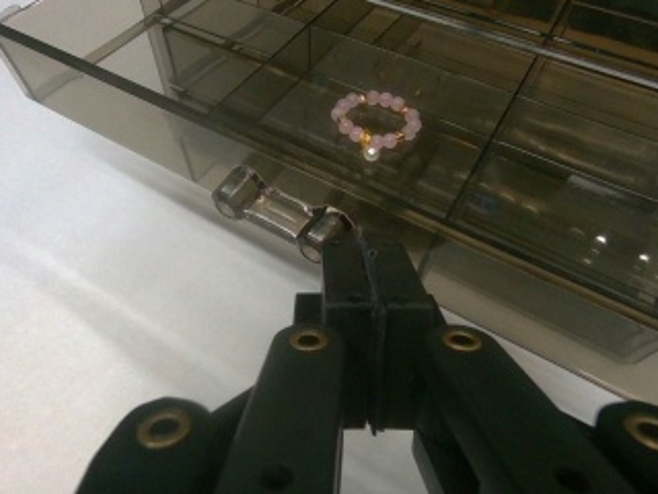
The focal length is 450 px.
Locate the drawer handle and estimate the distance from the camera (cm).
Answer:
(276, 210), 11.8 cm

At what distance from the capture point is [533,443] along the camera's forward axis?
0.05 metres

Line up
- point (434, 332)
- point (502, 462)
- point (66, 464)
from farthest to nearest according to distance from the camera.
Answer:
point (66, 464) > point (434, 332) > point (502, 462)

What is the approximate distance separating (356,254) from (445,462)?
4.2cm

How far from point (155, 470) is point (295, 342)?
2.7cm

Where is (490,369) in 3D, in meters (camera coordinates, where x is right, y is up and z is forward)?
(0.023, -0.018, 0.065)

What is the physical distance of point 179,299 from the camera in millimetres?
188

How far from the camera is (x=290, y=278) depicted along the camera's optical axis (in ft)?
0.64

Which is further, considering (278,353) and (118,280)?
(118,280)

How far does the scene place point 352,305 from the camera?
3.06 inches

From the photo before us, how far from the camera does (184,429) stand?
0.06 m

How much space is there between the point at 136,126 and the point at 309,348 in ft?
0.34

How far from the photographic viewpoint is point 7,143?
23.9 cm

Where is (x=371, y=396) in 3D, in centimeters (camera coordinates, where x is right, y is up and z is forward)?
(0.7, -2.6, 7.8)

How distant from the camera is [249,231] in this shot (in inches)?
8.28

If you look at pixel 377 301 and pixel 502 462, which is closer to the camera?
pixel 502 462

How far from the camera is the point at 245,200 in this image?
4.71 inches
